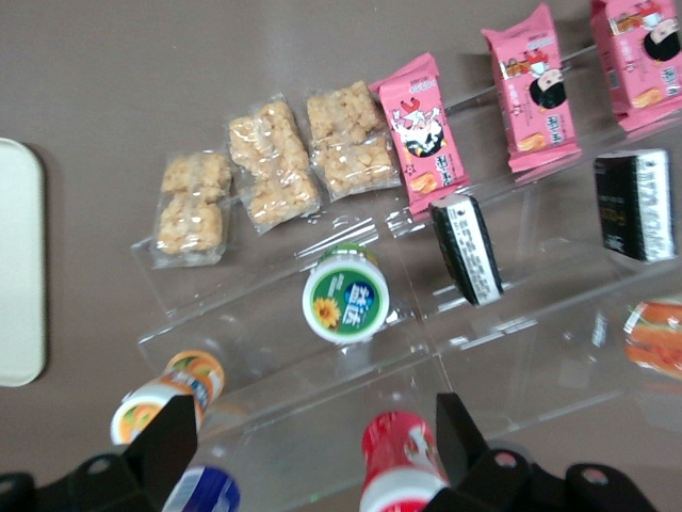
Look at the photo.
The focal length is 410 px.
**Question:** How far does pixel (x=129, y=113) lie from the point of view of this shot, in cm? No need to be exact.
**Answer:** 41 cm

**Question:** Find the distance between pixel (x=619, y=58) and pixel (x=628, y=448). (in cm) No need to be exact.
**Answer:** 40 cm

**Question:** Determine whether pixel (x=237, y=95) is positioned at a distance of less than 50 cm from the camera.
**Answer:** Yes

